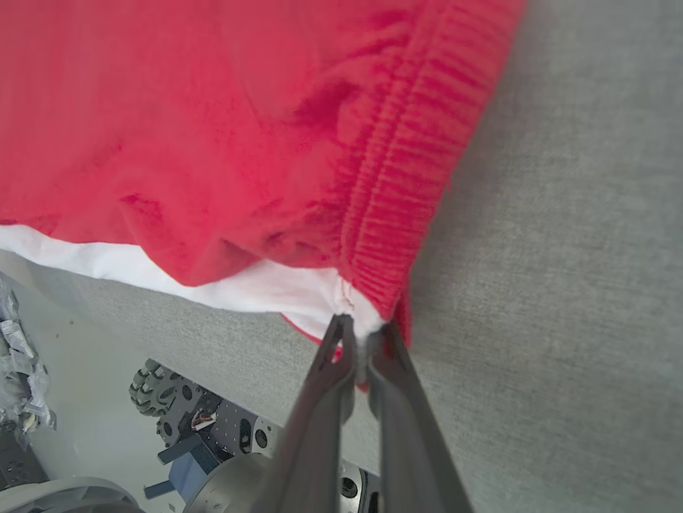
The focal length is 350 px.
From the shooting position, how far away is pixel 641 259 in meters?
0.077

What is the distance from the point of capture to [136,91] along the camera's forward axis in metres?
0.173

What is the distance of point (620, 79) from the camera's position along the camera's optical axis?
7.9 cm

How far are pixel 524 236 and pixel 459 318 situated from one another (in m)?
0.030

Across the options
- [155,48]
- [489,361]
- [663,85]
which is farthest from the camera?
[155,48]

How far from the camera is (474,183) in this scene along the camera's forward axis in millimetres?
99

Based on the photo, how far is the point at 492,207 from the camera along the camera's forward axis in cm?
9.7

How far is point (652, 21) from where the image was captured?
0.246 ft

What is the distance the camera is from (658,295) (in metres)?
0.075

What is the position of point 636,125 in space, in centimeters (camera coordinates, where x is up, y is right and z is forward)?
(3.0, 6.7, 7.7)

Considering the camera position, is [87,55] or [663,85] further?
[87,55]

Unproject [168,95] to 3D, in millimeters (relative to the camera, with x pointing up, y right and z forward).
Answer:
(69, -74, 160)

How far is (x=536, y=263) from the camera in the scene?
0.091 metres

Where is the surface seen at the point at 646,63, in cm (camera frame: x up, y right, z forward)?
(4.3, 6.8, 7.6)

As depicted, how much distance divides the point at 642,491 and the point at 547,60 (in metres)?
0.110

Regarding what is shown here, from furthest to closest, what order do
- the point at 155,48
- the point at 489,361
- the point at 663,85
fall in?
the point at 155,48 > the point at 489,361 > the point at 663,85

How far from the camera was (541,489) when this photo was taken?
9.2 centimetres

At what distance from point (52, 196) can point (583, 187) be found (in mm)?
285

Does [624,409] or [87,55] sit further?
[87,55]

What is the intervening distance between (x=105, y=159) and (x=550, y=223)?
21.7 centimetres

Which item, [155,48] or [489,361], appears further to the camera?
[155,48]

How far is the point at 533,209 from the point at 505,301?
0.026 meters
